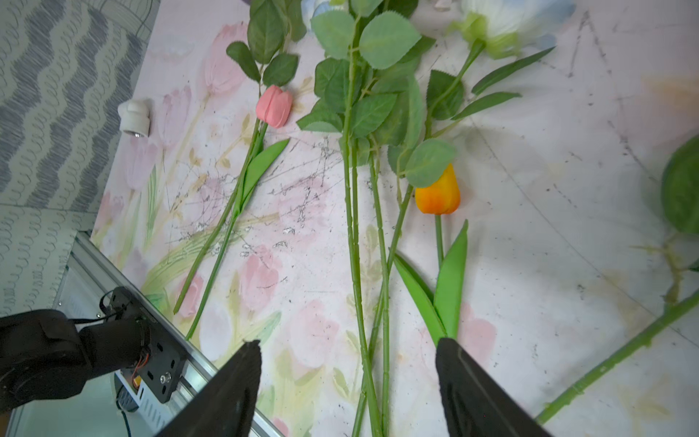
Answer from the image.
Q: to point at the orange tulip at <438, 199> how must the gripper move in left right and up down
A: 7.3 centimeters to the right, 0.9 centimeters up.
Q: how should the end effector move to reach the pink tulip bud at <273, 108>, relative to itself
A: 8.7 centimeters to the left, 6.3 centimeters up, 24.1 centimeters forward.
Q: Given the gripper's current pointing direction, how far ahead of the fingertips is the orange tulip at <438, 199>?
A: 11.9 centimeters.
